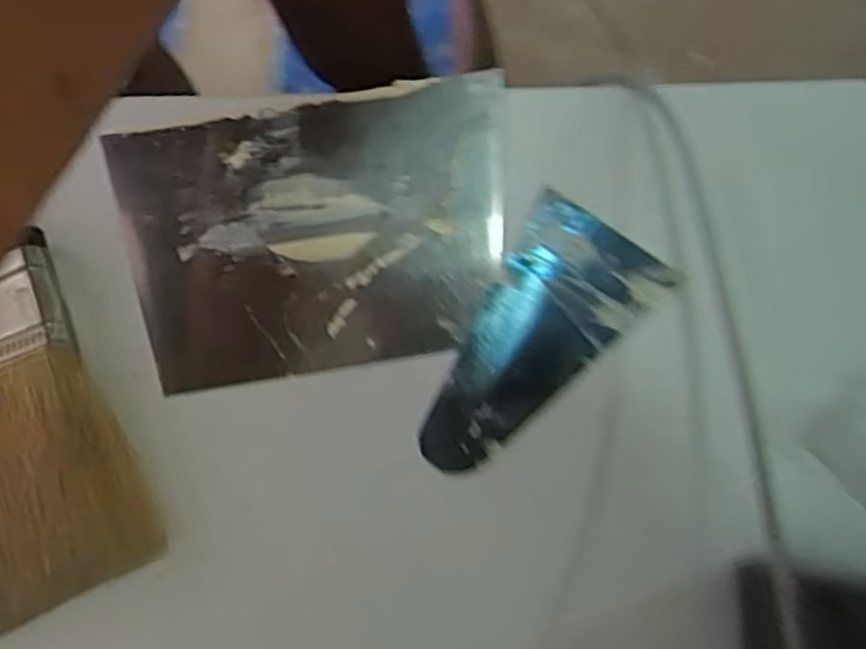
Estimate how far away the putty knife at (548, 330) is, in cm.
24.8
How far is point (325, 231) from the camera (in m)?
0.259
